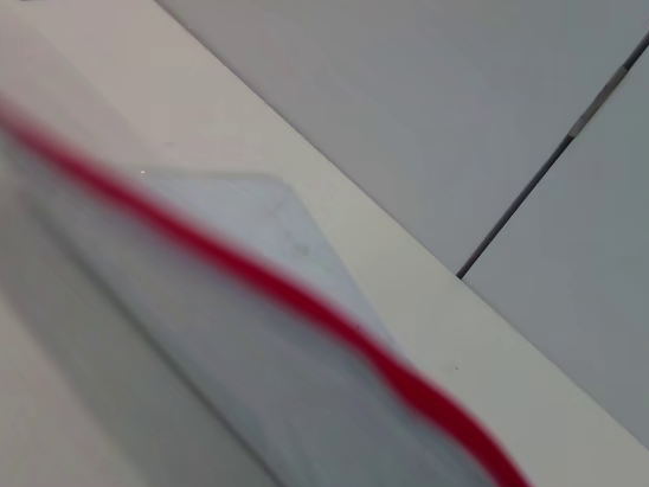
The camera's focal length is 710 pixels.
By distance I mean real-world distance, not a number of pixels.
| dist point column 309, row 234 to point column 577, row 6 | 19.2 cm. |
| measured depth of point column 583, row 127 | 38.9 cm. |
| distant one of point column 577, row 6, point column 283, row 193 | Point column 283, row 193. |
| 3D distance between point column 339, row 453 and point column 283, row 193 | 18.1 cm. |
| Distance (point column 583, row 127, point column 407, row 51) | 11.5 cm. |
| sensor-to-point column 339, row 453 distance | 32.3 cm. |
| closer to viewer point column 309, row 234 vs point column 432, row 411 | Point column 432, row 411. |
